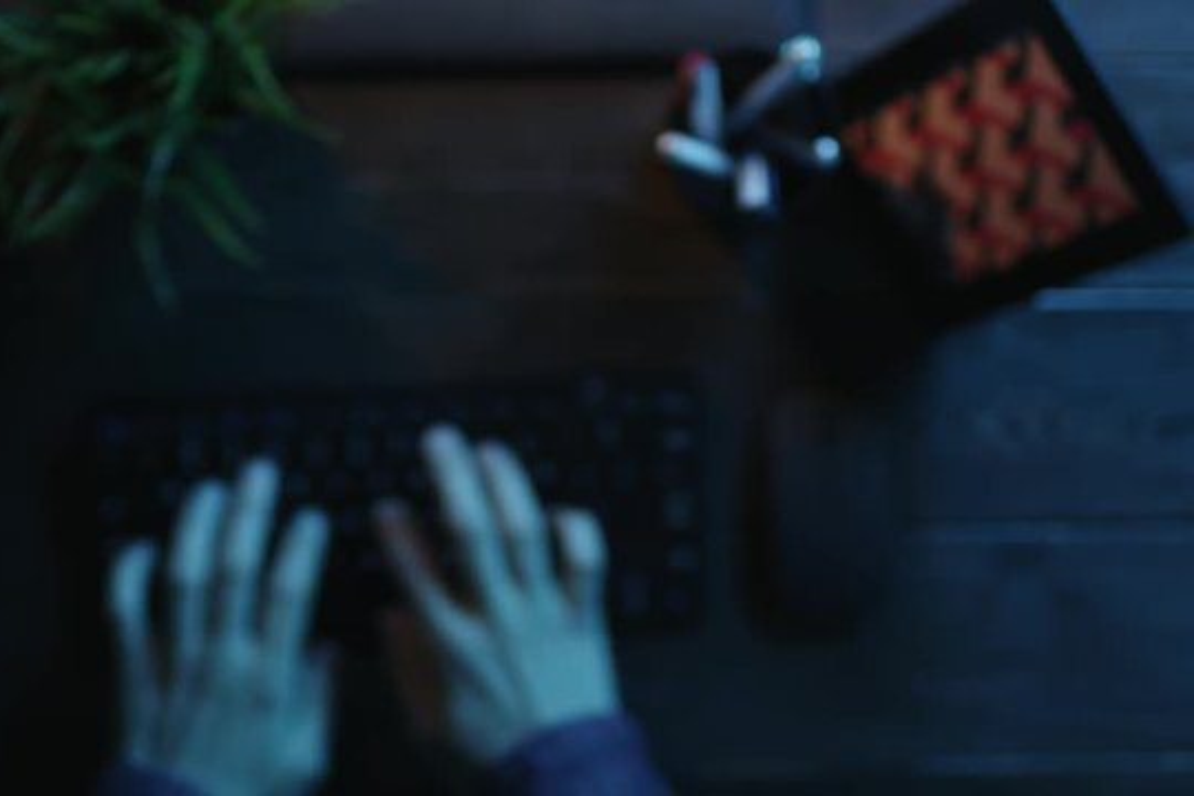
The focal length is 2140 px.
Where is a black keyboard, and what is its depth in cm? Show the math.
Pixel: (383, 461)
Edges: (96, 456), (702, 491)
Size in pixels = sqrt((702 - 96)^2 + (491 - 456)^2) = 607 px
Actual size: about 34.0 cm
Distance from the camera = focal length * actual size / size in pixels = 2140 * 34.0 / 607 = 119.9 cm
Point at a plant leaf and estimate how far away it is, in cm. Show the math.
Pixel: (153, 259)
Edges: (144, 204), (166, 310)
Size in pixels = sqrt((166 - 144)^2 + (310 - 204)^2) = 108 px
Actual size: about 6.1 cm
Distance from the camera = focal length * actual size / size in pixels = 2140 * 6.1 / 108 = 120.9 cm
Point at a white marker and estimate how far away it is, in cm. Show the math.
Pixel: (781, 80)
Edges: (730, 129), (819, 40)
Size in pixels = sqrt((819 - 730)^2 + (129 - 40)^2) = 126 px
Actual size: about 6.4 cm
Distance from the camera = focal length * actual size / size in pixels = 2140 * 6.4 / 126 = 108.7 cm
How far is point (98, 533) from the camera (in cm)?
119.1
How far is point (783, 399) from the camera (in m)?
1.217
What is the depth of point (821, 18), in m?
1.209
